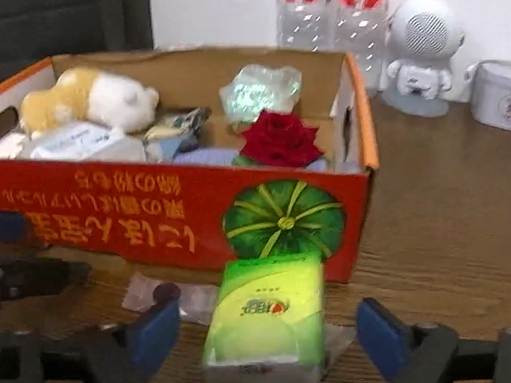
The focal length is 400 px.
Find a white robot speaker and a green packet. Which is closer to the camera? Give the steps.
White robot speaker: pixel (425, 34), depth ≈ 36.8 cm
Green packet: pixel (264, 341), depth ≈ 15.3 cm
Compare the depths: 15.3 < 36.8
Closer: green packet
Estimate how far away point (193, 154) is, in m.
0.305
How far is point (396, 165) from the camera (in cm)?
32.1
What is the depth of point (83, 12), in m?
0.376
